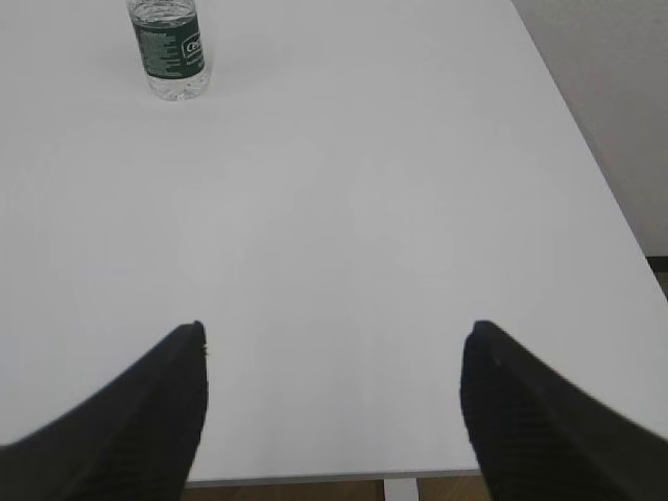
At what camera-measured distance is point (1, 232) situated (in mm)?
406

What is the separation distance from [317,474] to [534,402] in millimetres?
246

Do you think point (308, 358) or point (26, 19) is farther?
point (26, 19)

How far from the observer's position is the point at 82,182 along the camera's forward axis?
448 millimetres

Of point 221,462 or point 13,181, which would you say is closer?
point 221,462

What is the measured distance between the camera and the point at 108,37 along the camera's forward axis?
1.958 ft

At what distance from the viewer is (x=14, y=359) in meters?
0.33

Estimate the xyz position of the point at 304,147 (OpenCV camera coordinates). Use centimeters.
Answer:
(-3.1, -8.1, 49.6)

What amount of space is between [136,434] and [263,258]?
323 millimetres

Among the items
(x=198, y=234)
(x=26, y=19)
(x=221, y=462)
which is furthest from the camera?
(x=26, y=19)

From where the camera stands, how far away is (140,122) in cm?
50.8

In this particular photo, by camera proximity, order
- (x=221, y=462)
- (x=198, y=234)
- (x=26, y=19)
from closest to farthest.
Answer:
1. (x=221, y=462)
2. (x=198, y=234)
3. (x=26, y=19)

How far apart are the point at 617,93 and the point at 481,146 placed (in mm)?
482

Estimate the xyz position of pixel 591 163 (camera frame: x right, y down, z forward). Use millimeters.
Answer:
(246, -66, 498)

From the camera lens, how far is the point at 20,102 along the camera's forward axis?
1.686 feet

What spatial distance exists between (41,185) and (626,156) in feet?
3.05

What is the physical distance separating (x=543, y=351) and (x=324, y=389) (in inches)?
6.06

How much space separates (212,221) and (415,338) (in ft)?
0.62

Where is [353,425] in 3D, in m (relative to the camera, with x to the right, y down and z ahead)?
(0.010, 0.119, 0.317)

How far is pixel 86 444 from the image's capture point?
0.07 meters

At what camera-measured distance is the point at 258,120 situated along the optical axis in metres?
0.52

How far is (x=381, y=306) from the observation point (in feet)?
1.23

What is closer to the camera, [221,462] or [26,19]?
[221,462]
